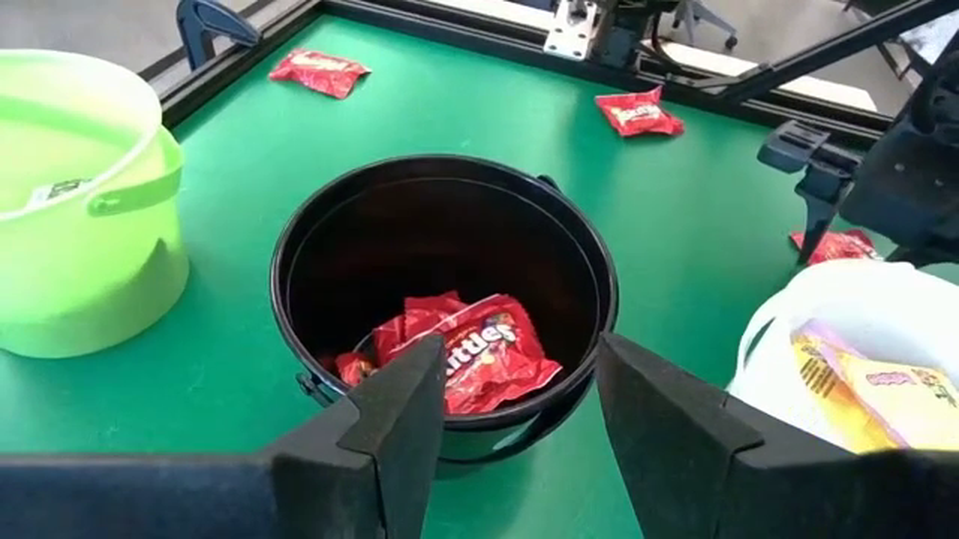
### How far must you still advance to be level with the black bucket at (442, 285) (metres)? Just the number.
0.178

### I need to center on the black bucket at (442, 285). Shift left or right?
left

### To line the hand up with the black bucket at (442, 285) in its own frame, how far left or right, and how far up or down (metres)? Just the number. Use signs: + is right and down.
[-0.035, 0.052]

